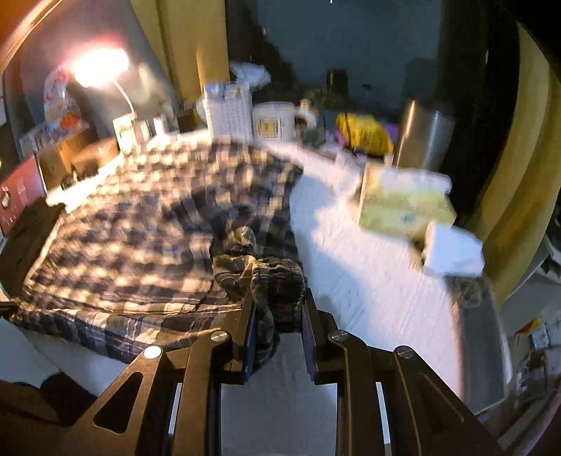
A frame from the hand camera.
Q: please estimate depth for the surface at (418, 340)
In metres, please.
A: 0.155 metres.
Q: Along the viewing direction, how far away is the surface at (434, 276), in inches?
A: 7.8 inches.
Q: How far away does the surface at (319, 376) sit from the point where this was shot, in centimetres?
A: 6.4 centimetres.
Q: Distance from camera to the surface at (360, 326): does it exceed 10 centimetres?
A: Yes.
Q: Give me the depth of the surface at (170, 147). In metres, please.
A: 0.402 metres.
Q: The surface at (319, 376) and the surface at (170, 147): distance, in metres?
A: 0.491 metres.
